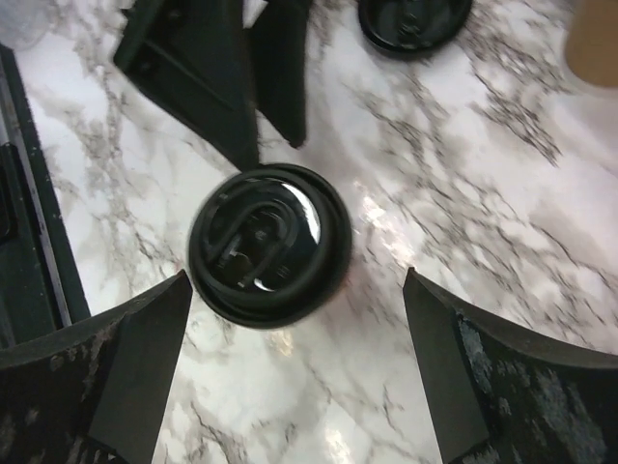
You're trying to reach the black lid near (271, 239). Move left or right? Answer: left
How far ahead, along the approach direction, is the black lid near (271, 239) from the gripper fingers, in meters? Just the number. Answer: 0.036
